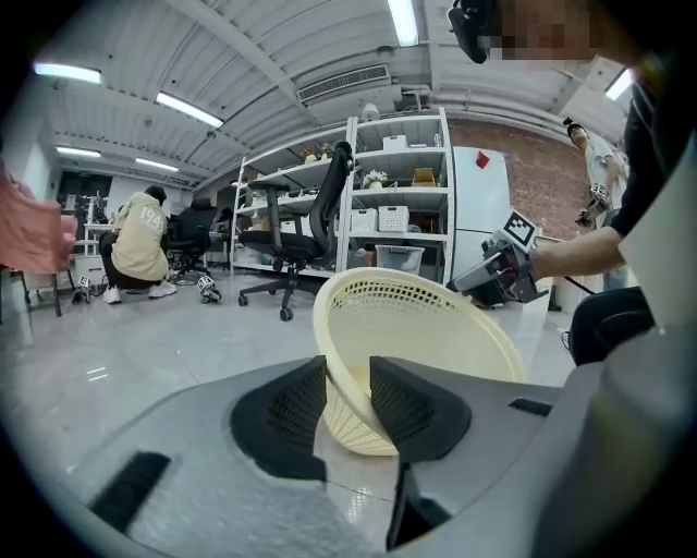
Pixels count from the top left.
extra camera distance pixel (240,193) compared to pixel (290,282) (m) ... 1.46
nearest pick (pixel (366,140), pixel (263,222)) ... pixel (366,140)
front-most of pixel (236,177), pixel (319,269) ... pixel (319,269)
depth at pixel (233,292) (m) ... 1.25
